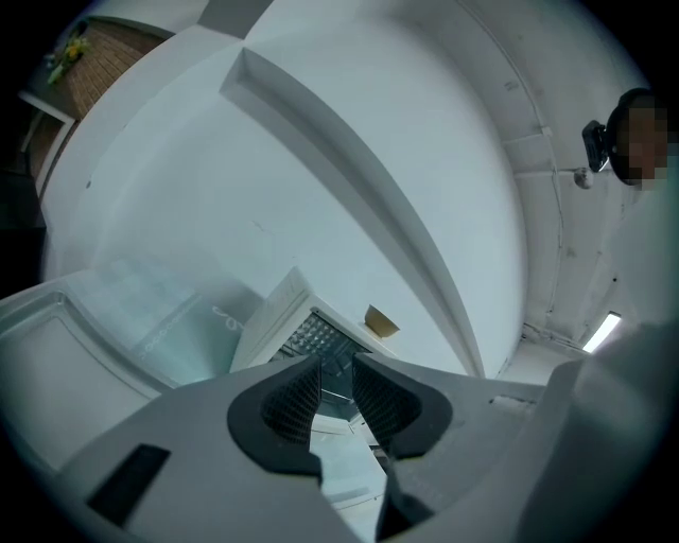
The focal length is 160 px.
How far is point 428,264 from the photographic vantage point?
2.590 feet

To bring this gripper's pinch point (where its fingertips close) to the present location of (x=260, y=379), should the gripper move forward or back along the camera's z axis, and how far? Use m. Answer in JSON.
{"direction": "back", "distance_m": 0.043}

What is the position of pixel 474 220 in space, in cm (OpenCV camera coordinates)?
(77.1, -30.0, 73.0)

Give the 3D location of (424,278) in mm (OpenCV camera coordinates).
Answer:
(485, 33, 845)

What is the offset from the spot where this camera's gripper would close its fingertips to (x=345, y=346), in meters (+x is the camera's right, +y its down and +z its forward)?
(0.015, 0.217, 0.446)

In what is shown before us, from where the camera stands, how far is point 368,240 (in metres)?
0.678

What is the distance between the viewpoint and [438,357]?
1.099 m

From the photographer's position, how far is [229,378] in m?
0.063

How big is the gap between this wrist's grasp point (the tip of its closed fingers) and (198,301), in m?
0.481

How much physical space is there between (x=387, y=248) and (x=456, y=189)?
18.55 inches

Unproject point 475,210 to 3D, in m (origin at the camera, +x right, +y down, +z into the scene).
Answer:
(0.783, -0.357, 0.723)

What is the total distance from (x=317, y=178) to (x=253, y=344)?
1.894ft

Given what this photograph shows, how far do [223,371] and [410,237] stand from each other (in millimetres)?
826

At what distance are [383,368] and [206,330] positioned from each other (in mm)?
429

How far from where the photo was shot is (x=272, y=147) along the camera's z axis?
1.562ft

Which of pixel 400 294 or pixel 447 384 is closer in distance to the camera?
pixel 447 384

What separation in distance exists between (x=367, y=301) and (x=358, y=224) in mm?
352

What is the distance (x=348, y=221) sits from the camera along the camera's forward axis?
0.631 meters

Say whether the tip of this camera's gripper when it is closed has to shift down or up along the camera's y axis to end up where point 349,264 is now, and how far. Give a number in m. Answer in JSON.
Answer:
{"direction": "up", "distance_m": 0.087}

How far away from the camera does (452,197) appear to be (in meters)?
0.628

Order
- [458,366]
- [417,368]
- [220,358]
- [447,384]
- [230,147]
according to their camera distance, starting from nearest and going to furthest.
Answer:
[447,384] → [417,368] → [220,358] → [230,147] → [458,366]

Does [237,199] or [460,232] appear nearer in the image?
[237,199]

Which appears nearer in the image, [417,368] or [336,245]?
[417,368]

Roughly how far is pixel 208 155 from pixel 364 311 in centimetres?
90.6

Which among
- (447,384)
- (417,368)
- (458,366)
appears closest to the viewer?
(447,384)

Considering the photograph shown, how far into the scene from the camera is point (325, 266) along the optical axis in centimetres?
63.3

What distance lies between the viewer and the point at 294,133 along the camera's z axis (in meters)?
0.487
